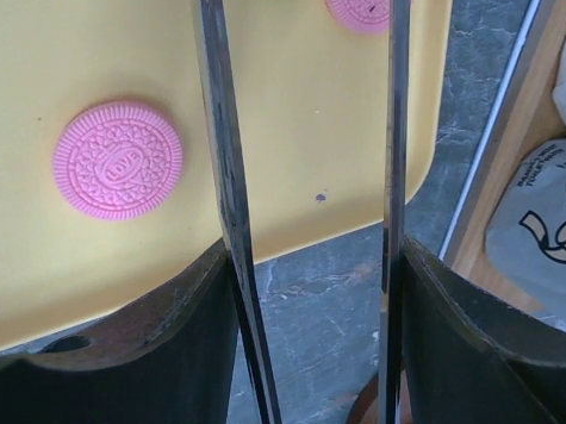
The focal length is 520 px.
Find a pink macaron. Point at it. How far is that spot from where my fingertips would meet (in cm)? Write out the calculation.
Where the fingertips would meet: at (317, 244), depth ~ 14.9 cm
Pink macaron: at (117, 157), depth ~ 18.0 cm
Ahead = object depth - fingertip depth = 18.0 - 14.9 = 3.1 cm
Right of the fingertips ~ -7.1 cm
Down from the fingertips ~ -2.7 cm
Straight-line distance = sqrt(ahead**2 + right**2 + down**2) = sqrt(3.1**2 + (-7.1)**2 + (-2.7)**2) = 8.2 cm
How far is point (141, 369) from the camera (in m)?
0.06
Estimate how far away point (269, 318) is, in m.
0.27
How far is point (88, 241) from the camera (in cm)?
19.1
